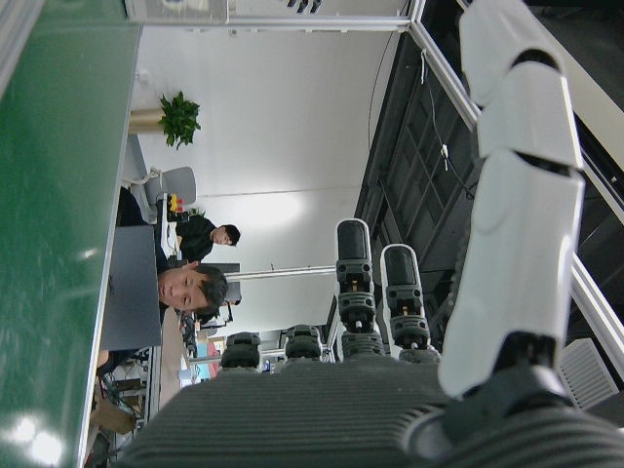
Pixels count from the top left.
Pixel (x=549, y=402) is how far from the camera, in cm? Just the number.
8.5
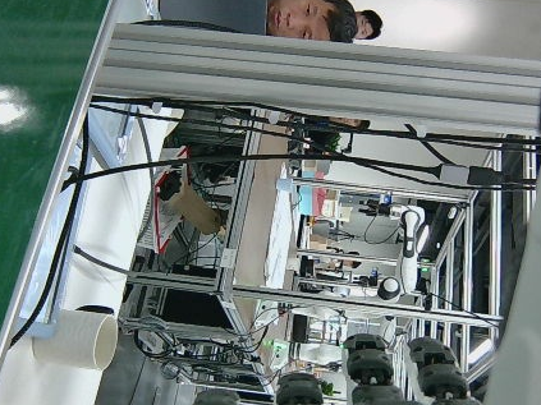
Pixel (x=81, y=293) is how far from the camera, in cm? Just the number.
101.4
